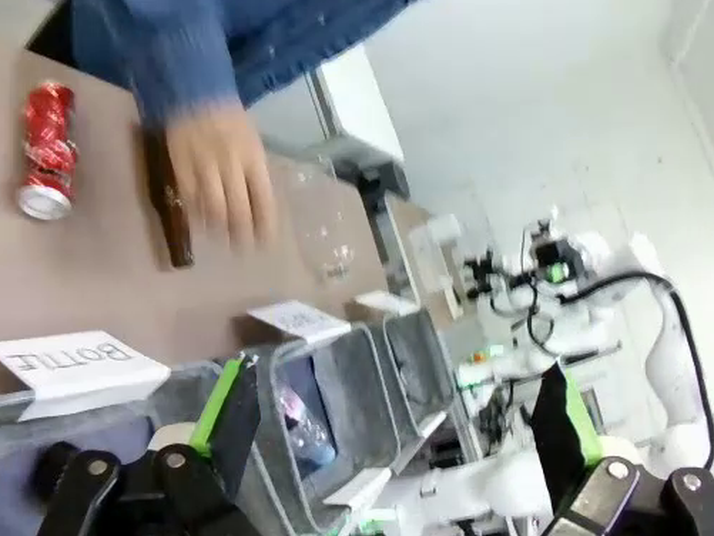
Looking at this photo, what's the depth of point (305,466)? 66 cm
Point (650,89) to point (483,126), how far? 131 cm
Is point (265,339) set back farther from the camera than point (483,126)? Nope
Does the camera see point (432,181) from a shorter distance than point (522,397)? Nope
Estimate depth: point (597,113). 337 cm
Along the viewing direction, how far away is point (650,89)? 318 cm
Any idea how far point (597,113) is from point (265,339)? 347 cm
